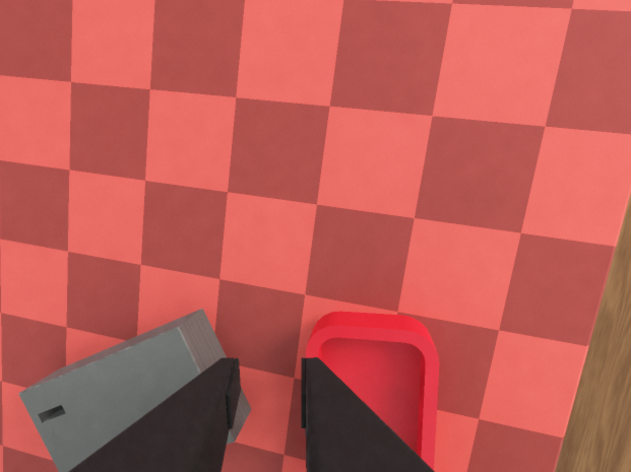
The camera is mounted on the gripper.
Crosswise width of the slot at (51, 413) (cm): 0.5 centimeters
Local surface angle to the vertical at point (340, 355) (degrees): 90 deg
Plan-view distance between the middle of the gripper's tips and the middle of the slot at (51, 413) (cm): 12.2 centimeters
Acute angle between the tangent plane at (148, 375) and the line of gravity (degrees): 90 deg
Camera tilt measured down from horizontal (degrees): 78 deg
